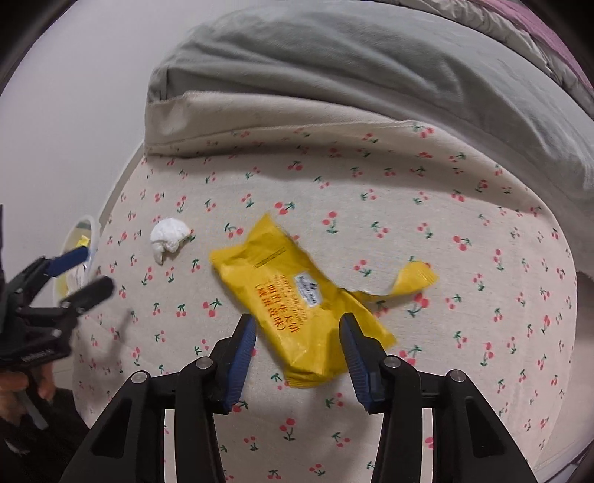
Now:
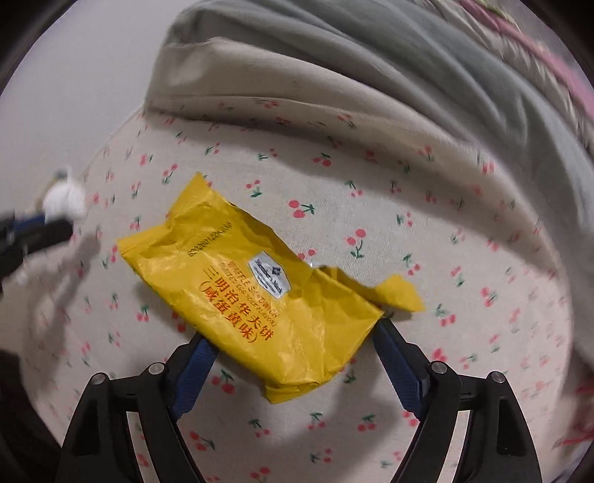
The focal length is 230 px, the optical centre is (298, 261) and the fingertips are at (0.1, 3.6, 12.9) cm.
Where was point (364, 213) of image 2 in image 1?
[333, 198]
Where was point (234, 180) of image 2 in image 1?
[232, 197]
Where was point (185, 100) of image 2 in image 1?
[179, 144]
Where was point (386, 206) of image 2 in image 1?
[351, 188]
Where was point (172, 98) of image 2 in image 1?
[168, 144]
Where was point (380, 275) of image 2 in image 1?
[353, 243]
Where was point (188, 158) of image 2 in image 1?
[194, 189]
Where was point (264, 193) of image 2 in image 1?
[255, 202]
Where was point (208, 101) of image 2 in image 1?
[197, 141]
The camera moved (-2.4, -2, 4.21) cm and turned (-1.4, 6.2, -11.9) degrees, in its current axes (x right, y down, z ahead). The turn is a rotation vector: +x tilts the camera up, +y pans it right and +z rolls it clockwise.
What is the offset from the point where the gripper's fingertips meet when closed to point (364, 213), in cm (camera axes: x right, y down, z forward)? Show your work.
In image 1: (333, 198)
Lens distortion: small
Without the rotation = (333, 198) rotated by (1.4, -6.2, 11.9) degrees = (321, 199)
Disparity in x = 321 - 364 = -43 px
Pixels from centre = 321 - 298 = 23 px
Depth = (focal length * move right - pixels from centre * move ahead) / disparity = (230 * (-2.4) - 23 * 4.21) / (-43) = (-552 - 96.83) / (-43) = -648.83 / (-43) = 15.1 cm
Right of the camera ~ 4.6 cm
Down from the camera ~ -3.3 cm
From the fingertips = (right, down, depth) - fingertips = (4.6, -3.3, 15.1) - (0.1, 3.6, 12.9) = (4.5, -6.9, 2.2) cm
Between the fingers? no
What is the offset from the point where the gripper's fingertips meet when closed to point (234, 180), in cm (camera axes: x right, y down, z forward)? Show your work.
In image 1: (232, 197)
Lens distortion: small
Without the rotation = (232, 197) rotated by (1.4, -6.2, 11.9) degrees = (220, 173)
Disparity in x = 220 - 234 = -14 px
Pixels from centre = 220 - 298 = -78 px
Depth = (focal length * move right - pixels from centre * move ahead) / disparity = (230 * (-2.4) - (-78) * 4.21) / (-14) = (-552 - (-328.38)) / (-14) = -223.62 / (-14) = 16.0 cm
Right of the camera ~ -4.8 cm
Down from the camera ~ -6.1 cm
From the fingertips = (right, down, depth) - fingertips = (-4.8, -6.1, 16.0) - (0.1, 3.6, 12.9) = (-4.9, -9.7, 3.1) cm
Between the fingers? no
